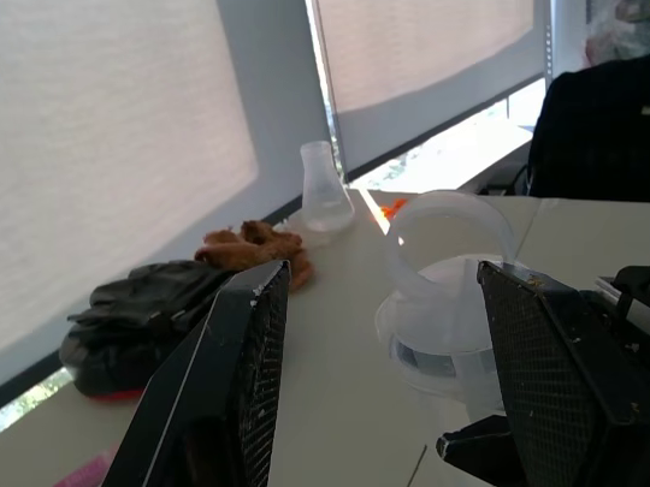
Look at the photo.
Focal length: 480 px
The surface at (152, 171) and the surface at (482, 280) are 0.788m apart.
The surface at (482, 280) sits 0.126m from the camera.
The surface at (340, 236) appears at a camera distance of 0.742m.
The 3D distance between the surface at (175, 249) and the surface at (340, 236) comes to 0.332m.
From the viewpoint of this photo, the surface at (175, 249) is 0.884m away.
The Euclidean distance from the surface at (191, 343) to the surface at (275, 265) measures 0.029m.
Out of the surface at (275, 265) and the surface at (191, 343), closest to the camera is the surface at (191, 343).
